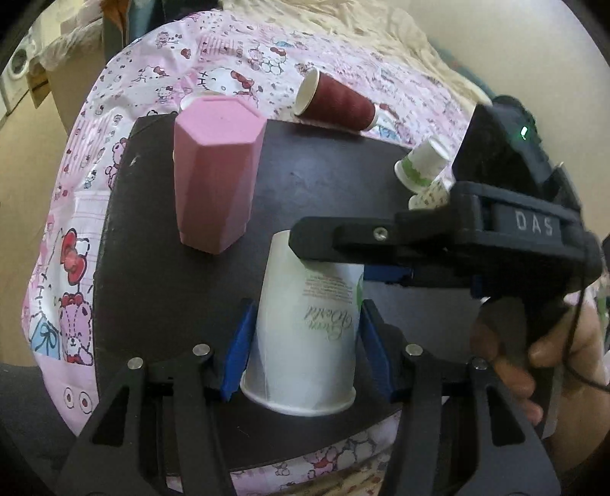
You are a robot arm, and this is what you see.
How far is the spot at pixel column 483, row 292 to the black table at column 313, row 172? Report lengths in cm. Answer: 23.1 cm
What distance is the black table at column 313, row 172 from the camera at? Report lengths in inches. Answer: 11.2 in
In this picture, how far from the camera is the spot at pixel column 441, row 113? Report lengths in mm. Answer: 593 mm
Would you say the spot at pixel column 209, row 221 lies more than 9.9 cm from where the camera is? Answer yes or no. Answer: Yes
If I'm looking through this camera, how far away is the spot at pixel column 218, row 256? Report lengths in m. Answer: 0.199 m
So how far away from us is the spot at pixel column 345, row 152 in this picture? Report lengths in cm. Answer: 33.0 cm
